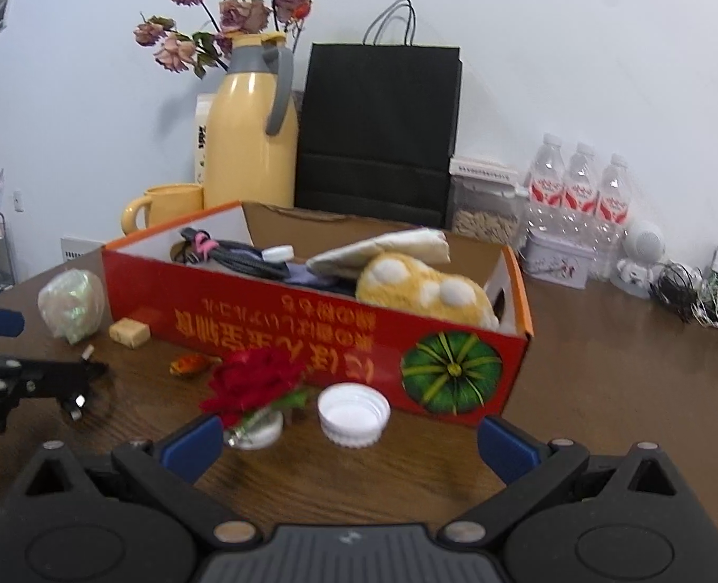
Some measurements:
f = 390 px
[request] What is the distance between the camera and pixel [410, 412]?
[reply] The estimated depth of pixel [410, 412] from the camera is 237 millimeters.
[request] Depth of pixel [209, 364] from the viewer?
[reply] From where the picture was taken, pixel [209, 364] is about 262 millimeters away.
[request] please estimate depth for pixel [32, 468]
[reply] The scene depth at pixel [32, 468] is 57 millimeters.
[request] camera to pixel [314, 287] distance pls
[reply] From the viewpoint of this photo, pixel [314, 287] is 333 millimeters away.
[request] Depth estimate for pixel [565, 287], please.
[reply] The depth of pixel [565, 287] is 531 millimeters.
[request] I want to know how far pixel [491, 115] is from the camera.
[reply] Along the camera's viewing axis, pixel [491, 115] is 609 millimeters out.
